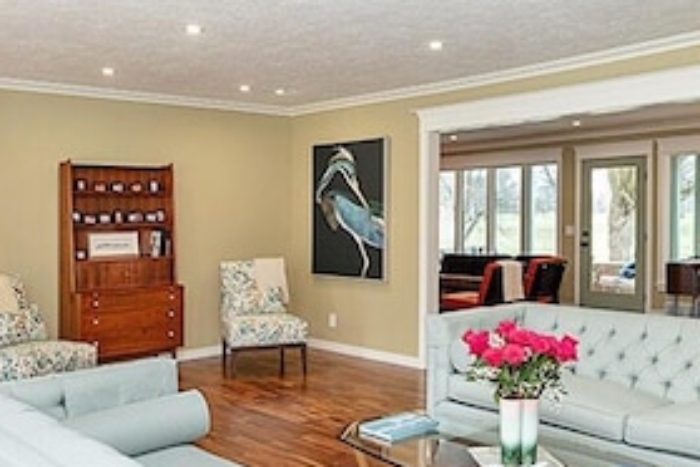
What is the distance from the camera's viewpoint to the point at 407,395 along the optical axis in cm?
619

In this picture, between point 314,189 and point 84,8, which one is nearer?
point 84,8

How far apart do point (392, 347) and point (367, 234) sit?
3.54 ft

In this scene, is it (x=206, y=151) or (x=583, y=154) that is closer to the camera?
(x=206, y=151)

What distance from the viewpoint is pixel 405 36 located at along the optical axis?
5208mm

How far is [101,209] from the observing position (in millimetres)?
7173

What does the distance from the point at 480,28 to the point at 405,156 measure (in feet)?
8.03

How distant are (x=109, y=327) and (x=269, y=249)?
6.91ft

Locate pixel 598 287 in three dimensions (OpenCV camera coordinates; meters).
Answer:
(3.39, 0.76, 11.23)

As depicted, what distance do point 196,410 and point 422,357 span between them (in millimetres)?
4234

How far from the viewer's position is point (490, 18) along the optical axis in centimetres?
478

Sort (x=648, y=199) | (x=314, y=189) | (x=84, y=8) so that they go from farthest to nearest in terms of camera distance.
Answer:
(x=648, y=199)
(x=314, y=189)
(x=84, y=8)

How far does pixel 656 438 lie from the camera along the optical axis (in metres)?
3.51

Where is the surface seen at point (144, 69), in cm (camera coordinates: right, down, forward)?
(-153, -121, 620)

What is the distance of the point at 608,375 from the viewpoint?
4421 mm

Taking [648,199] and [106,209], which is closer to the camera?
[106,209]

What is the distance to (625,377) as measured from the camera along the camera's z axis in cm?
433

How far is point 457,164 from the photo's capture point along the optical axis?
12.7 m

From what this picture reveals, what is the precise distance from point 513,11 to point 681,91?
4.95 feet

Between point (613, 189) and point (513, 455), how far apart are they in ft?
28.9

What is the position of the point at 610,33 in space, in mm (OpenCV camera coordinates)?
(1613, -1219, 5218)

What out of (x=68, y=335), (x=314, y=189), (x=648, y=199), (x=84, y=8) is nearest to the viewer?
(x=84, y=8)

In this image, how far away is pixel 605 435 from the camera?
12.2 feet
